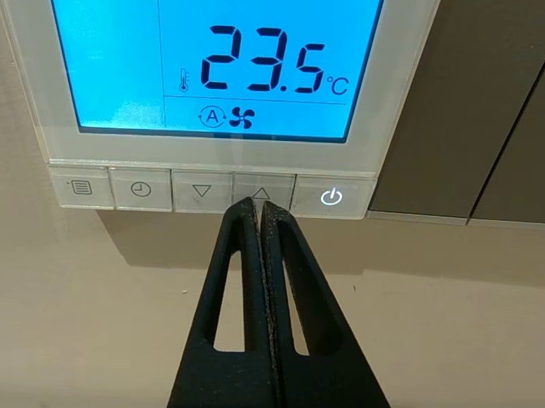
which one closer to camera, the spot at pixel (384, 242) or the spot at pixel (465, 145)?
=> the spot at pixel (465, 145)
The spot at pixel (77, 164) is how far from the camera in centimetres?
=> approximately 11.4 cm
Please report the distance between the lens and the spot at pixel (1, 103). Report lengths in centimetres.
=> approximately 11.9 cm
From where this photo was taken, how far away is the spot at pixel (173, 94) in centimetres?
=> approximately 10.4 cm
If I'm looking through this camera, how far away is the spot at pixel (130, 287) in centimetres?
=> approximately 17.7 cm
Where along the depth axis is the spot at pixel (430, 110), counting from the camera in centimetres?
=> approximately 11.4 cm
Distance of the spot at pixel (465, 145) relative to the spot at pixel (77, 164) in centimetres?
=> approximately 9.8 cm
